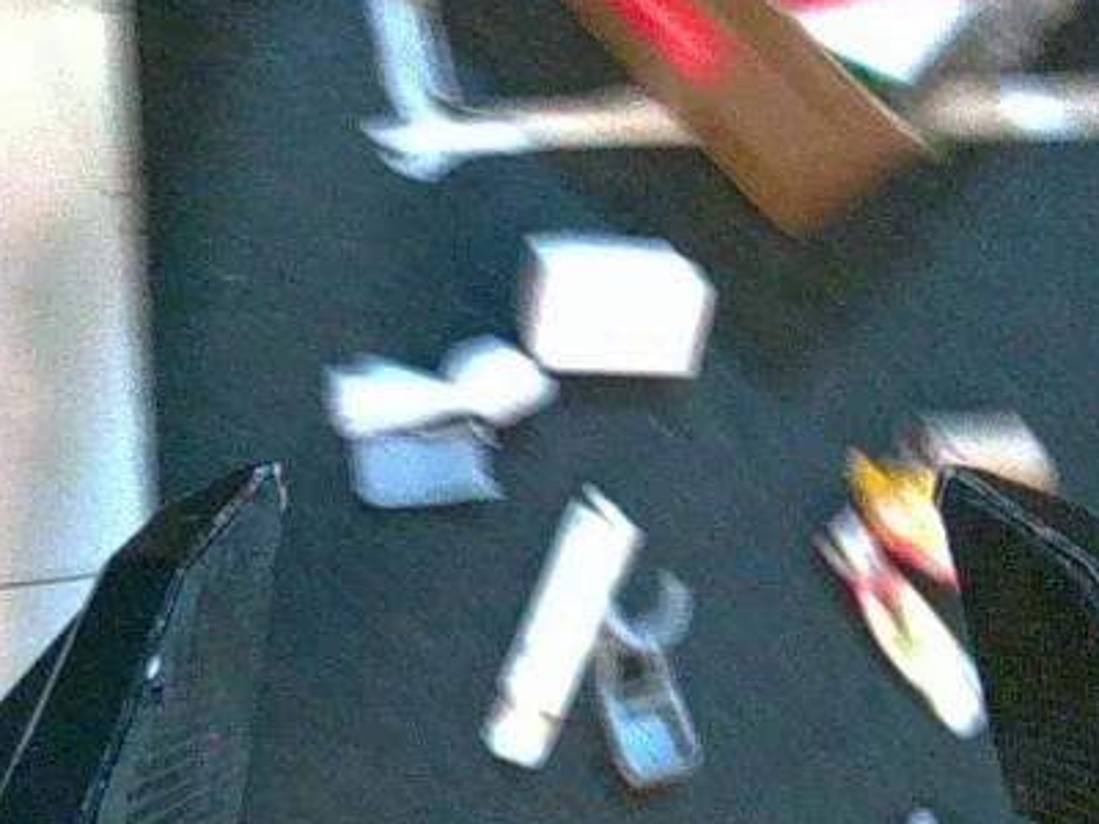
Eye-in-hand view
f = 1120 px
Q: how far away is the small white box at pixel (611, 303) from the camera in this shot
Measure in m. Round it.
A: About 0.73 m from the camera.
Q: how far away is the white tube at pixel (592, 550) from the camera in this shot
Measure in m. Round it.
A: About 0.73 m from the camera.
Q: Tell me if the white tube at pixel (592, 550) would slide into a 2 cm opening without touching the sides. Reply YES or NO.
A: NO.
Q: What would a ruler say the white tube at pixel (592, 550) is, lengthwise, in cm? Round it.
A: 17 cm end to end.
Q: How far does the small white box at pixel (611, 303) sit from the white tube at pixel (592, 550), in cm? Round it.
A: About 16 cm, straight-line.
